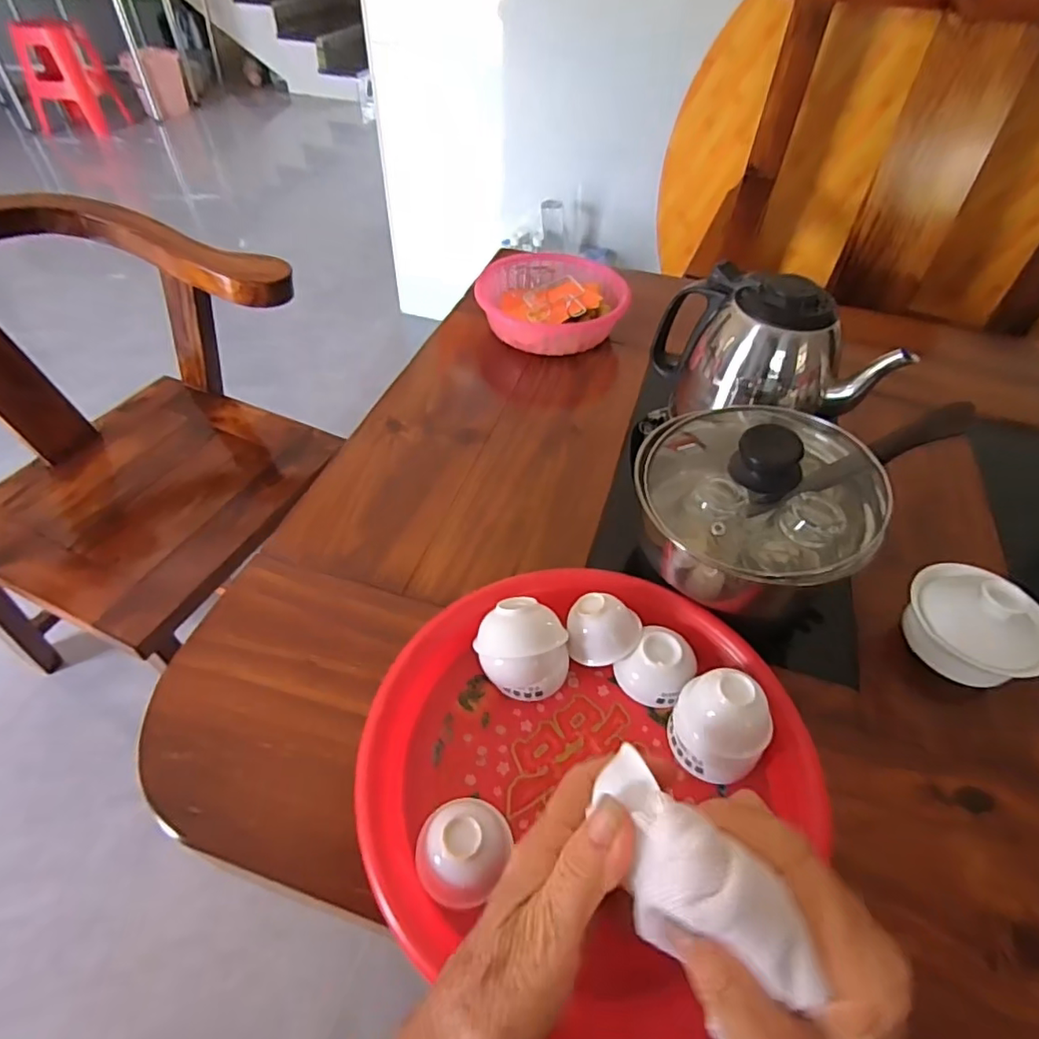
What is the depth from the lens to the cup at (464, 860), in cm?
31.1
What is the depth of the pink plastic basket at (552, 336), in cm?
68.6
